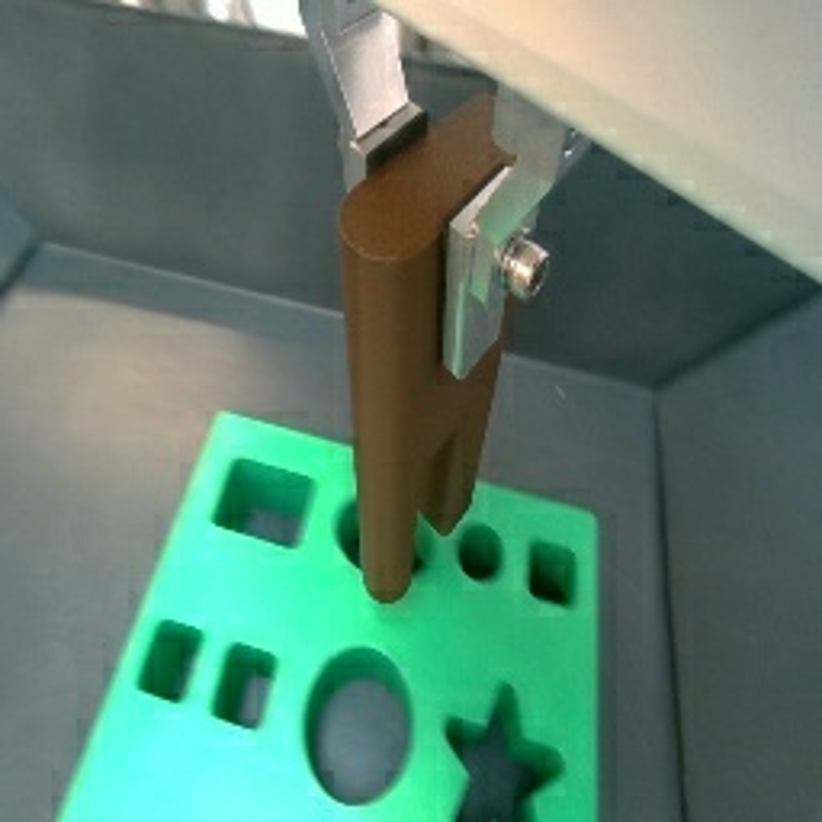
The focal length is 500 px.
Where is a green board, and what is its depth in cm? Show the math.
Position in the image: (255, 611)
Endpoints: (139, 618), (595, 618)
Apparent span = 595 − 139 = 456 px
True span ≈ 23.6 cm
Distance = focal length × true span / apparent span = 500 × 23.6 / 456 = 25.9 cm
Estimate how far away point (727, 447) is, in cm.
32.2
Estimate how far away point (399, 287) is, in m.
0.113
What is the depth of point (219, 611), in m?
0.257
